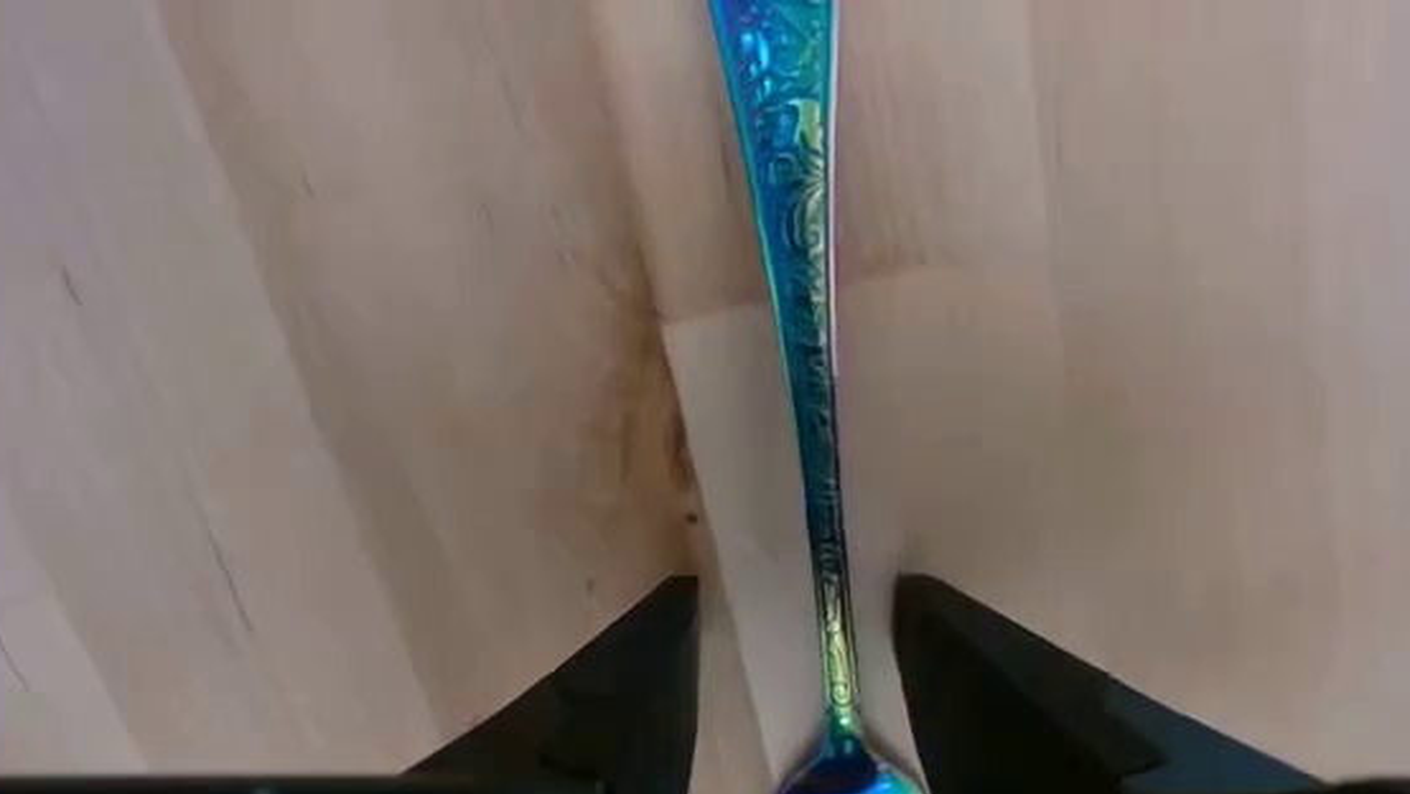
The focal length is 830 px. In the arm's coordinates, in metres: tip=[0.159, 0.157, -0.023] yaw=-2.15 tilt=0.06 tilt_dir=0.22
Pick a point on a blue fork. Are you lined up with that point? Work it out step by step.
Blue fork: at (818, 438)
Where the gripper would land: (813, 602)
Offset right in the picture ≈ -0.001 m
Offset up in the picture ≈ 0.026 m
Picture right, in the arm's axes = (cos(yaw), sin(yaw)) = (cos(-2.15), sin(-2.15)) = (-0.547, -0.837)
Picture up, in the arm's axes = (-sin(yaw), cos(yaw)) = (0.837, -0.547)
Move = offset right × picture right + offset up × picture up = -0.001 × (-0.547, -0.837) + 0.026 × (0.837, -0.547) = (0.022, -0.013) m
New position = tip + move = (0.159, 0.157) + (0.022, -0.013) = (0.181, 0.144) m
Distance to move = √(0.022² + (-0.013)²) = 0.026 m
Lined up (within 0.02 m)? 0.026 ≥ 0.02, so no
